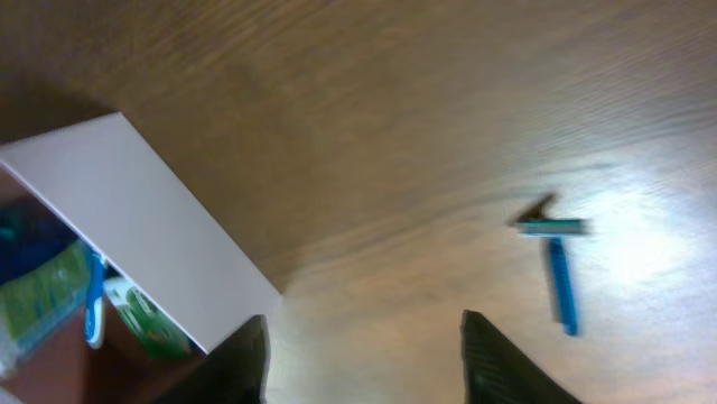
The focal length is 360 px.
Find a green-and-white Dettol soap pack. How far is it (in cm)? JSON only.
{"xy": [165, 341], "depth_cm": 31.3}
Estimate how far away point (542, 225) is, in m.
0.25
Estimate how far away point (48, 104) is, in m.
0.26
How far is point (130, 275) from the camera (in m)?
0.20
